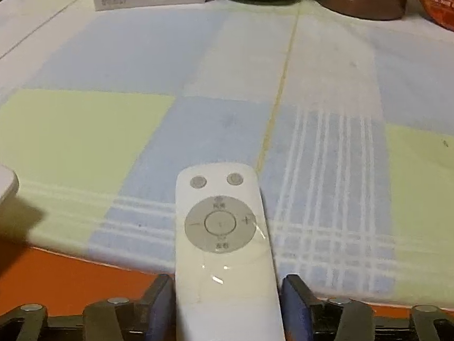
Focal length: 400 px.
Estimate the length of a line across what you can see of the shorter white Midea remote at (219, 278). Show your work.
Real span: about 3.6 cm
Edge pixels: (175, 280), (275, 276)
Apparent span = sqrt((275 - 175)^2 + (280 - 276)^2) = 100 px
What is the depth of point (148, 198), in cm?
20.7
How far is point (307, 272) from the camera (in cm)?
17.2
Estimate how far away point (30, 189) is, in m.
0.21
